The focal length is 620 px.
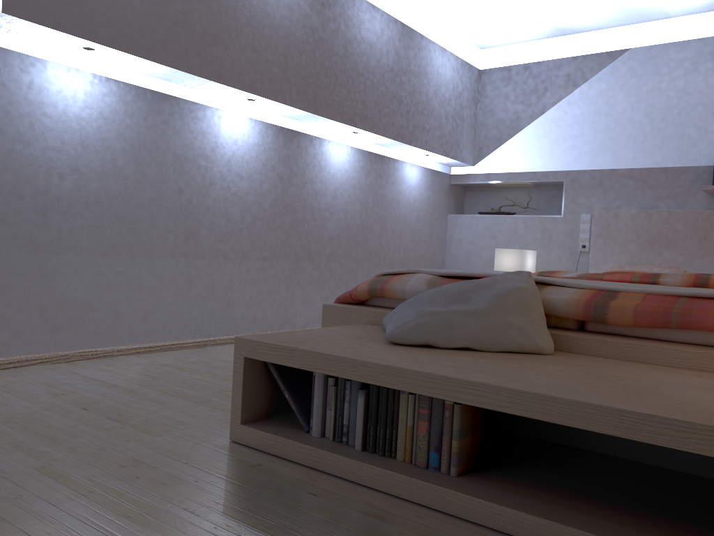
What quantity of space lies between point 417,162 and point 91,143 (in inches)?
111

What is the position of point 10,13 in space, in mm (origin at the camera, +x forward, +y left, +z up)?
(2304, 1290, 947)

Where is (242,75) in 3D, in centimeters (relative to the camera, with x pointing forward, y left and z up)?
(322, 59, 100)

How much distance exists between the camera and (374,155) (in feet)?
15.0

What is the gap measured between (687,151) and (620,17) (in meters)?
1.09

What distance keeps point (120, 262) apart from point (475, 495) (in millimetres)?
2210

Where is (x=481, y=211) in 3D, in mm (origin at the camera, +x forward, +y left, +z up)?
(5409, -1089, 491)

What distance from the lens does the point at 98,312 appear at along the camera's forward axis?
290 cm

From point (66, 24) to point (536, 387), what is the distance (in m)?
2.29

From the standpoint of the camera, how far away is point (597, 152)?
15.6ft

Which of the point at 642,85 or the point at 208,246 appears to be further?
the point at 642,85

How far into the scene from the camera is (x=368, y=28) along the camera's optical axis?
13.3 ft

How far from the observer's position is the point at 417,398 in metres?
1.51

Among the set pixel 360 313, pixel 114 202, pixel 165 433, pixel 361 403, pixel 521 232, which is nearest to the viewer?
pixel 361 403

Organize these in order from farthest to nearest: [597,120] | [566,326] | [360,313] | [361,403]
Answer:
[597,120] → [360,313] → [566,326] → [361,403]

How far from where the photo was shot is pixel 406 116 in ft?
14.7

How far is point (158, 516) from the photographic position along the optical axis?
4.20 feet

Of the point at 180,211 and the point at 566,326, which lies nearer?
the point at 566,326

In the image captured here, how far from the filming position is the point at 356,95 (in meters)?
4.00

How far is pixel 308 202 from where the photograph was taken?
158 inches

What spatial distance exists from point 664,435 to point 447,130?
4.12 meters

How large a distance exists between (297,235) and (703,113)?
2957mm

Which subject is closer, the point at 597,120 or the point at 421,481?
the point at 421,481
